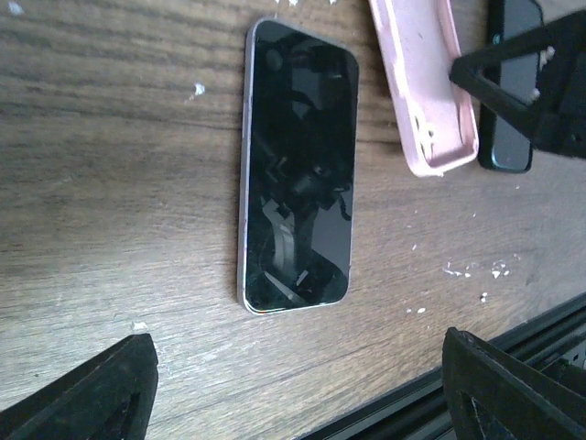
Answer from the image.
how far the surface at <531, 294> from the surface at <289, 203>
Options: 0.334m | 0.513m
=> 0.334m
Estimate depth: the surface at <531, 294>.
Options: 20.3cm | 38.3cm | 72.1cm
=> 38.3cm
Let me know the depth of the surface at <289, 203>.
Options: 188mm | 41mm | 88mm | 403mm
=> 188mm
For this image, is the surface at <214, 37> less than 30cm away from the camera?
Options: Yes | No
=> Yes
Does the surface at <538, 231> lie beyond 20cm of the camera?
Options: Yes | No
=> Yes
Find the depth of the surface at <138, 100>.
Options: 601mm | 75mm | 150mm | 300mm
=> 150mm
